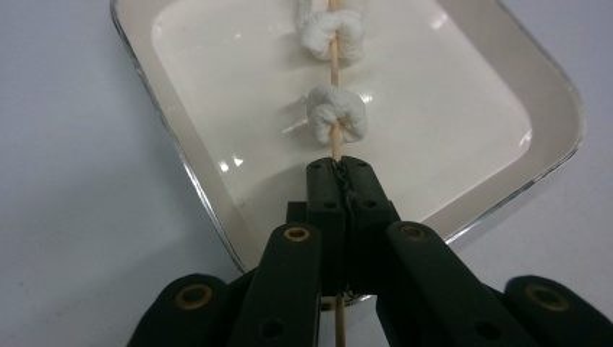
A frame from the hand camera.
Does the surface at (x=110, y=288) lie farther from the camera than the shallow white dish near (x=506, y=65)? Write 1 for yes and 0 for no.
0
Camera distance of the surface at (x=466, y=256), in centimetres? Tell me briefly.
The depth of the surface at (x=466, y=256) is 12.0 centimetres.
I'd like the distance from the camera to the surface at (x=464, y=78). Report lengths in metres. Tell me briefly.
The range from the camera to the surface at (x=464, y=78) is 0.146 metres.
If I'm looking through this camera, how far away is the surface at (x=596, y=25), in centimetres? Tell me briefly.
Seen from the camera, the surface at (x=596, y=25) lies at a depth of 17.2 centimetres.
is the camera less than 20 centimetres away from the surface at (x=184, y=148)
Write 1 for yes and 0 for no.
1
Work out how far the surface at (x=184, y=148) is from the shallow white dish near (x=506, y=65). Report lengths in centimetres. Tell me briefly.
Straight-line distance, the surface at (x=184, y=148) to the shallow white dish near (x=506, y=65): 14.5 centimetres.
